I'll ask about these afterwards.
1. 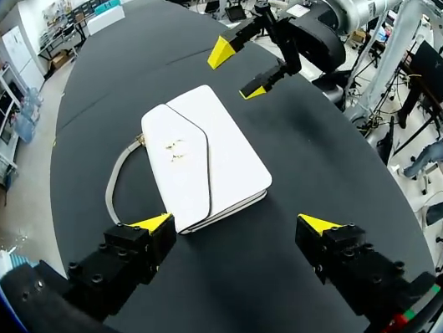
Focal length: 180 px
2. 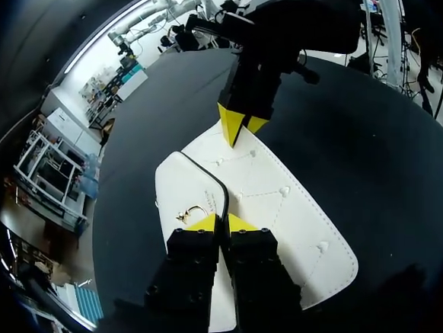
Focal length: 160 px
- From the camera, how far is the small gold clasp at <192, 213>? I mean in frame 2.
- 139 mm.
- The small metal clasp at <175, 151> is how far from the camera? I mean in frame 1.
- It's roughly 231 mm from the lens.
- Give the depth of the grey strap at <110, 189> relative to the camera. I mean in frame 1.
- Maybe 270 mm.
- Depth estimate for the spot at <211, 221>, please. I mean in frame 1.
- I'd say 224 mm.
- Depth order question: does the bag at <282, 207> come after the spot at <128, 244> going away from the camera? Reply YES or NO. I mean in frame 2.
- NO
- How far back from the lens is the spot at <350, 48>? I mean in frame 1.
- Estimated at 1950 mm.
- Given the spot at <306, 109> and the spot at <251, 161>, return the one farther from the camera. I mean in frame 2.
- the spot at <306, 109>
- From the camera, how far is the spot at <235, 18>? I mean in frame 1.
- 1445 mm from the camera.
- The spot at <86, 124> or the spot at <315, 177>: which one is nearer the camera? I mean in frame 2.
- The spot at <315, 177> is closer to the camera.
